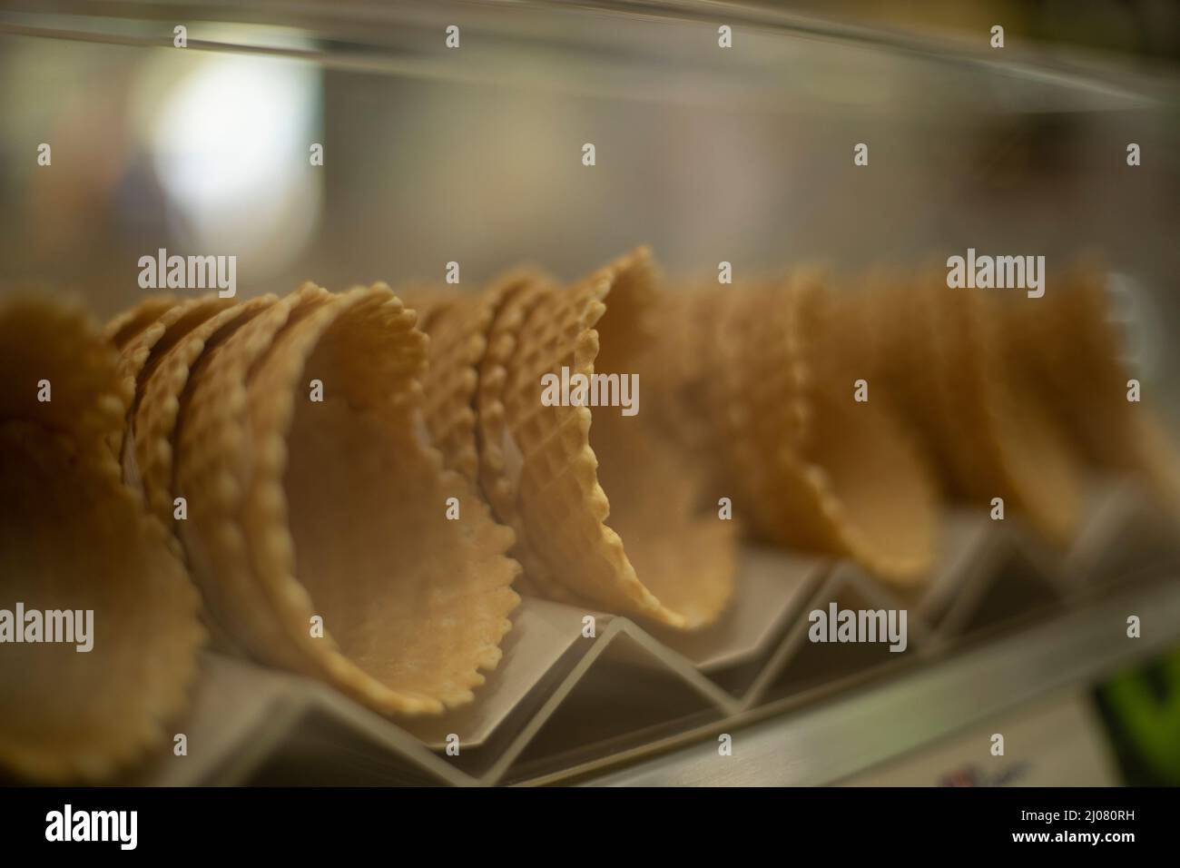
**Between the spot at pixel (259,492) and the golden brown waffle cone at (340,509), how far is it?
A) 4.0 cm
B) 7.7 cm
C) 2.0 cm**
A

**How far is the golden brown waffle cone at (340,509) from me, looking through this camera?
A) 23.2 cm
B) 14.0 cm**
A

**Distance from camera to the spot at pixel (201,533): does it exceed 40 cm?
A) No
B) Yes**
A

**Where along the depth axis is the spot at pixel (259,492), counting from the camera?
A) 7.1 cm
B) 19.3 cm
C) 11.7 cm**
B

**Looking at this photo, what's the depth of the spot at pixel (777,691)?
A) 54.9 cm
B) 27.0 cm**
B

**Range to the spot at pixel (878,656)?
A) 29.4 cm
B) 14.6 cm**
A

